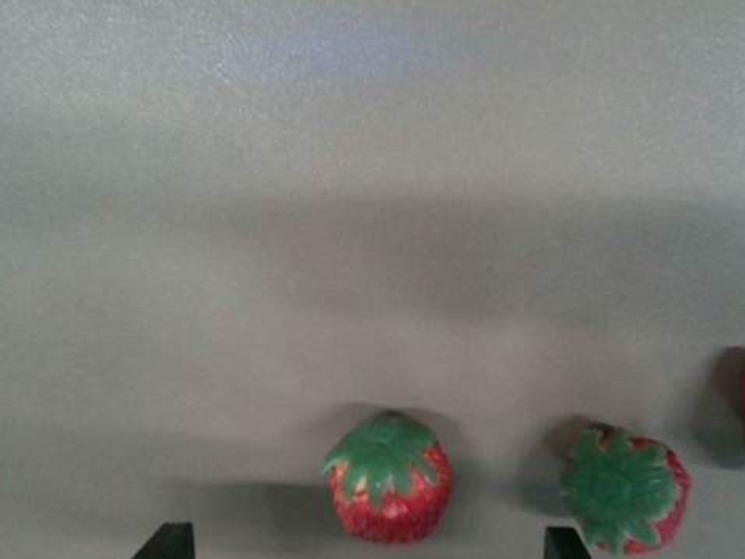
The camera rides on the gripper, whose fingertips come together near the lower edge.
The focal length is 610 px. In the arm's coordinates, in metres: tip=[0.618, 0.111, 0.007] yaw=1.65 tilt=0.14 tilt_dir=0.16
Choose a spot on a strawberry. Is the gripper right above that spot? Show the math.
Strawberry: at (388, 466)
Where the gripper would land: (376, 524)
Error right in the image ~ 0.004 m
Error up in the image ~ 0.028 m
Image right, in the arm's axes = (cos(yaw), sin(yaw)) = (cos(1.65), sin(1.65)) = (-0.079, 0.997)
Image up, in the arm's axes = (-sin(yaw), cos(yaw)) = (-0.997, -0.079)
Move = error right * image right + error up * image up = 0.004 * (-0.079, 0.997) + 0.028 * (-0.997, -0.079) = (-0.028, 0.002) m
Goal = tip + move = (0.618, 0.111) + (-0.028, 0.002) = (0.590, 0.113) m
Distance to move = sqrt((-0.028)**2 + 0.002**2) = 0.028 m
Lined up (within 0.02 m)? 0.028 >= 0.02, so no
